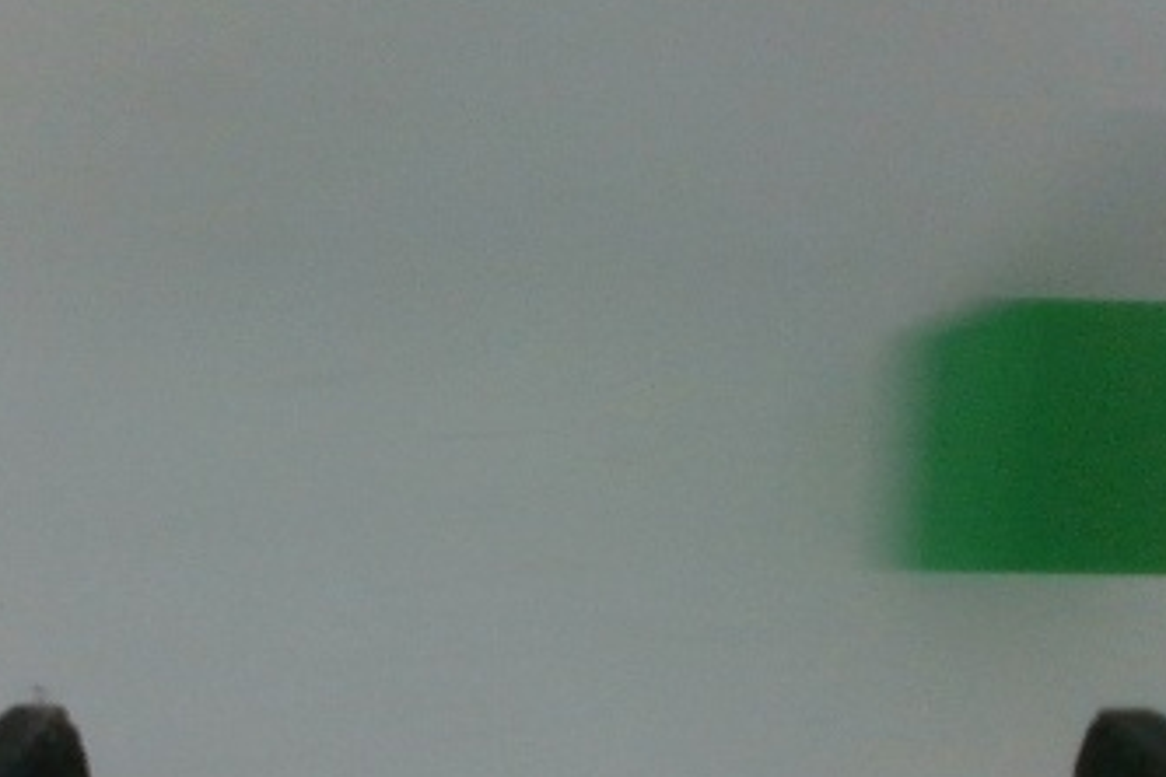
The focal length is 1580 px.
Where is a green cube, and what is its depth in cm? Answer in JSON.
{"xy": [1090, 442], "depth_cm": 28.5}
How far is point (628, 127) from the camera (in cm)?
33.3
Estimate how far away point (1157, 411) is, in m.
0.285
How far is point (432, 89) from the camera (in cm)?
32.9
